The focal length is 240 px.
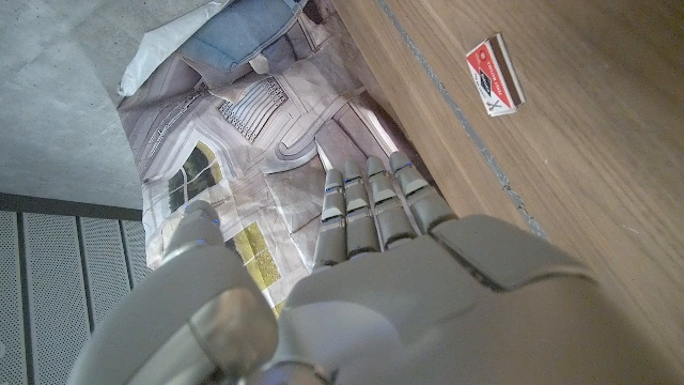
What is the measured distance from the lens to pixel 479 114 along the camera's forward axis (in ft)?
0.85

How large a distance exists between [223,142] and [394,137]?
0.51 metres

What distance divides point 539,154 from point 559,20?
9.8 cm

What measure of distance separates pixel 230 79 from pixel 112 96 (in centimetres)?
48.2

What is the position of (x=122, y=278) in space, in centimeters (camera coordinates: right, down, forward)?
(-112.4, 38.8, 125.5)

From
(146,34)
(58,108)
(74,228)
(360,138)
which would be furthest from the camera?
(74,228)

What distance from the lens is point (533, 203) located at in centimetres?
24.3

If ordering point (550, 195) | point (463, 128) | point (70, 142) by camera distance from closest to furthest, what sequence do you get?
point (550, 195)
point (463, 128)
point (70, 142)

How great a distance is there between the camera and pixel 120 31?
74.0 centimetres

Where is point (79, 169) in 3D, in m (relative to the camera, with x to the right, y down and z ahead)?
(-1.178, -0.120, 1.097)

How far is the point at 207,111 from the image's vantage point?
709mm

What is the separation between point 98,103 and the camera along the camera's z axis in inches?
35.04

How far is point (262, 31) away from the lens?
0.75 meters

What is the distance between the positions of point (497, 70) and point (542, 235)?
0.17m

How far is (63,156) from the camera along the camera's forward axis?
101.0cm

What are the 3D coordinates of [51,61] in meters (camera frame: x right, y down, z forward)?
(-0.870, -0.383, 0.733)

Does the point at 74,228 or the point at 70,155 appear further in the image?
the point at 74,228

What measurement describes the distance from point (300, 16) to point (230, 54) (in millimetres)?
256

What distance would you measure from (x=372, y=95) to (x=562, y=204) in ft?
1.61

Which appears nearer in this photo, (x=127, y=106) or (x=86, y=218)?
(x=127, y=106)

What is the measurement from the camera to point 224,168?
0.72m

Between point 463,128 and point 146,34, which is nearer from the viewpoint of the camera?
point 463,128

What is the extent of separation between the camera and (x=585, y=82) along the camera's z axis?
0.469ft
